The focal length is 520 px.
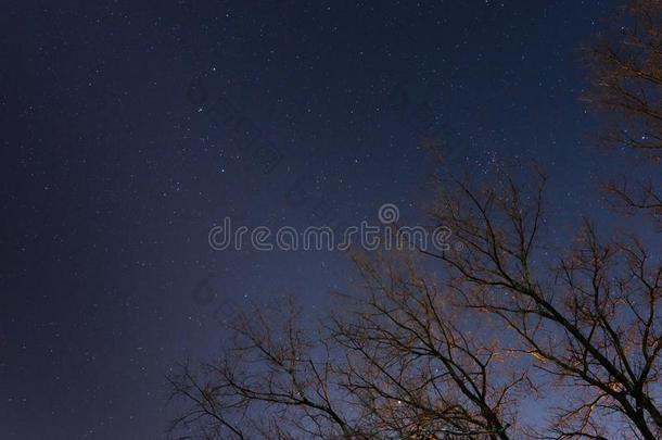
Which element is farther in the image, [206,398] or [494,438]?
[206,398]

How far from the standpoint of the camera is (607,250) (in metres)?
7.34

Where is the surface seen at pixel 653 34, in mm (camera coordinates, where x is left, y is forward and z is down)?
(-4415, 7125, -2537)

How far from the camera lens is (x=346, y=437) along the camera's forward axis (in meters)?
6.28

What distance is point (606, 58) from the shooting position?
744 cm

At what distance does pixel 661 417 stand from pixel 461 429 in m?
2.50

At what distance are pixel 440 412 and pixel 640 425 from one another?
2.55 m

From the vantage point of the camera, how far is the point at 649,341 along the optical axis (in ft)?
23.1

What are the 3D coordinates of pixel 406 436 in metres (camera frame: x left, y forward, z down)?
(-0.85, 5.90, 2.45)

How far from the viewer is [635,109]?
7352 mm

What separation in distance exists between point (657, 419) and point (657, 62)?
4714 mm

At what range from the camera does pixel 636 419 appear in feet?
21.3

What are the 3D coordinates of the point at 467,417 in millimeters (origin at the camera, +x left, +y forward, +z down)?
(-1692, 6473, 2453)

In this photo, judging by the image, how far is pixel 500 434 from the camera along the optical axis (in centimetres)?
639

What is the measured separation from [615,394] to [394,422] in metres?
2.97

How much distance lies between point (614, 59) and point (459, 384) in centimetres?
505

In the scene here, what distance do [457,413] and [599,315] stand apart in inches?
97.7

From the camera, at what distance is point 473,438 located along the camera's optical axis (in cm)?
608

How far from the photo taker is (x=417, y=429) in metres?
5.96
